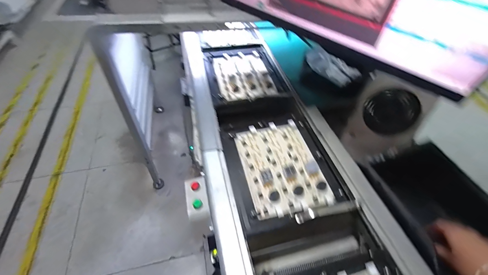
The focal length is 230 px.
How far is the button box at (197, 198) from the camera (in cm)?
44.4
